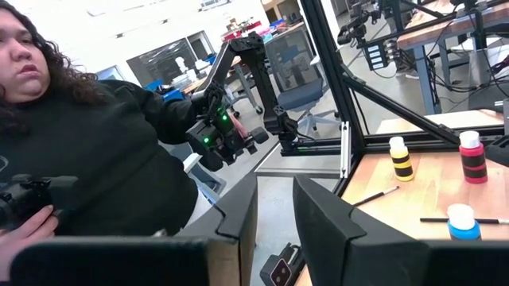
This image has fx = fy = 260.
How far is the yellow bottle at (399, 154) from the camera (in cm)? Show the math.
Actual span ≈ 10.3 cm
Edge pixels: (395, 136), (406, 180)
Apparent span = sqrt((406 - 395)^2 + (180 - 136)^2) = 45 px
Distance = focal length * actual span / apparent span = 260 * 10.3 / 45 = 59.5 cm
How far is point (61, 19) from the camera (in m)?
3.694
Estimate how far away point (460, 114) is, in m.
0.685
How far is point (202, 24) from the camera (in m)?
5.092
